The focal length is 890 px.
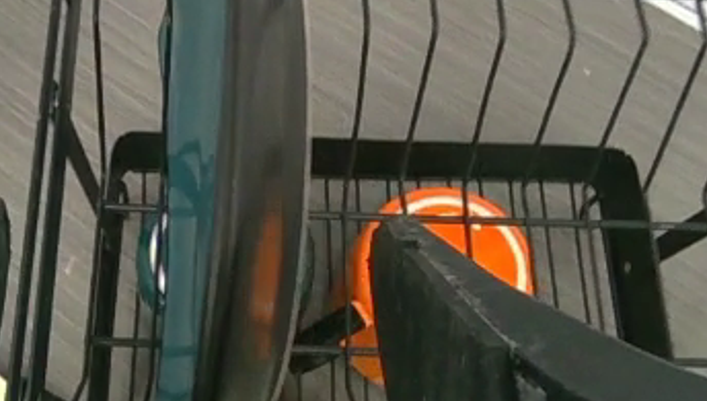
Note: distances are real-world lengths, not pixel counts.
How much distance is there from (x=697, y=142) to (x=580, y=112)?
7.3 centimetres

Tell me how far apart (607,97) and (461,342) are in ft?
1.70

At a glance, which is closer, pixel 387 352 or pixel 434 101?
pixel 387 352

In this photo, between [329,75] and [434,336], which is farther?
[329,75]

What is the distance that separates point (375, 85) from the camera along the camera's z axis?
0.57 m

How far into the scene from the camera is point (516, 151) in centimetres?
51.0

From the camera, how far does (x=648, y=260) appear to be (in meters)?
0.49

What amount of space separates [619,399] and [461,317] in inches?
1.08

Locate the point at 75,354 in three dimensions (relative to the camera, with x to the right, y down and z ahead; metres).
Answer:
(-0.157, 0.087, 0.489)

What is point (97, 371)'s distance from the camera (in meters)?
0.44

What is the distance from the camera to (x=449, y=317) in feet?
0.34

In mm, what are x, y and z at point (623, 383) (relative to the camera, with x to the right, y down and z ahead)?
(22, 15, 81)

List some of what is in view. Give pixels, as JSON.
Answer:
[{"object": "dark teal plate", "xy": [241, 101]}]

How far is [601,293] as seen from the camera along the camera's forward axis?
0.54 metres

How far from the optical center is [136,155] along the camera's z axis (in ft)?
1.57

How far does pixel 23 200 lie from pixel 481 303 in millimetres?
459

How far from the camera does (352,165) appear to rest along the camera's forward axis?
1.615 feet

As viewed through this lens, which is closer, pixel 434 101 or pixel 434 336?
pixel 434 336
